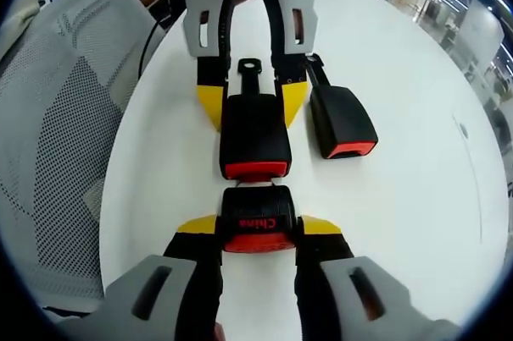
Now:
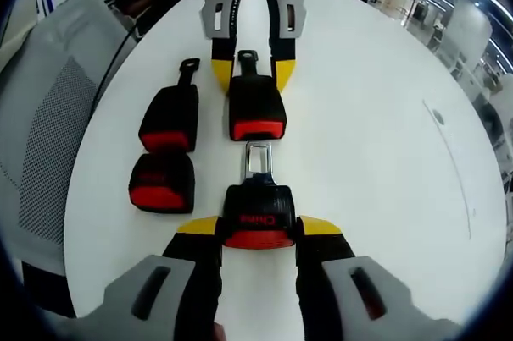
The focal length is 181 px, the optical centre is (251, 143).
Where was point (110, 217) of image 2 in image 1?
hidden
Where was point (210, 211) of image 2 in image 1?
hidden
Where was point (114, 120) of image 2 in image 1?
[158, 124]
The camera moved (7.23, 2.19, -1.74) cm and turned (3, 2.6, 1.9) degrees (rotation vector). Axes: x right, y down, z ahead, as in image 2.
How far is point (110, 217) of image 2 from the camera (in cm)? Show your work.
Match in image 1: hidden, so can't triangulate
Depth by eye ≈ 12.2 cm
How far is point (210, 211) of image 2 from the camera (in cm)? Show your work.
Match in image 1: hidden, so can't triangulate
Depth by eye ≈ 13.7 cm
